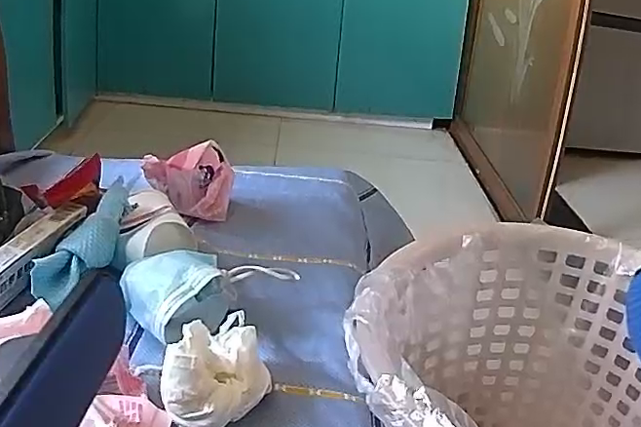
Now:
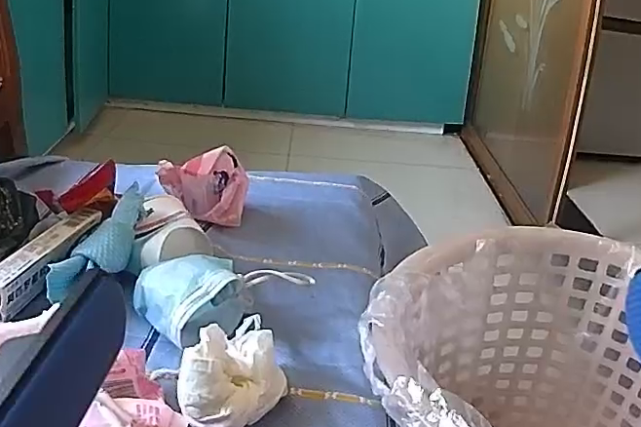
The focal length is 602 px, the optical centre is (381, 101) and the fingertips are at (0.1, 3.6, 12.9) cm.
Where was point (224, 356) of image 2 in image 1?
[207, 353]
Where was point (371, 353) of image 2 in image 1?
[355, 350]
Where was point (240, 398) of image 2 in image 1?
[223, 394]
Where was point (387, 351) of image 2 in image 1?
[371, 347]
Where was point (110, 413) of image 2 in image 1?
[94, 410]
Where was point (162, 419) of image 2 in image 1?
[145, 416]
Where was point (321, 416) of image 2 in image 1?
[306, 412]
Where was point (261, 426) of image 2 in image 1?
[245, 423]
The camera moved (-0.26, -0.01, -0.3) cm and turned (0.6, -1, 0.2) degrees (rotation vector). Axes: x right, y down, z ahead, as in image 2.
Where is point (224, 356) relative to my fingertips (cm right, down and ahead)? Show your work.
Same point in image 1: (207, 353)
Lens distortion: too large to triangulate
Depth by eye ≈ 30.2 cm
Right of the camera ≈ -8.7 cm
Down from the camera ≈ 14.0 cm
Offset = (right, down, depth) - fingertips = (-8.7, 14.0, 30.2) - (0.1, 3.6, 12.9) = (-8.8, 10.4, 17.3) cm
Between the fingers? no
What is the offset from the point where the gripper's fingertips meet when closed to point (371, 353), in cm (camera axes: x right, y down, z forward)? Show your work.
Same point in image 1: (355, 350)
Lens distortion: too large to triangulate
Depth by eye ≈ 33.3 cm
Right of the camera ≈ -0.6 cm
Down from the camera ≈ 14.8 cm
Offset = (right, down, depth) - fingertips = (-0.6, 14.8, 33.3) - (0.1, 3.6, 12.9) = (-0.7, 11.2, 20.4) cm
Between the fingers? no
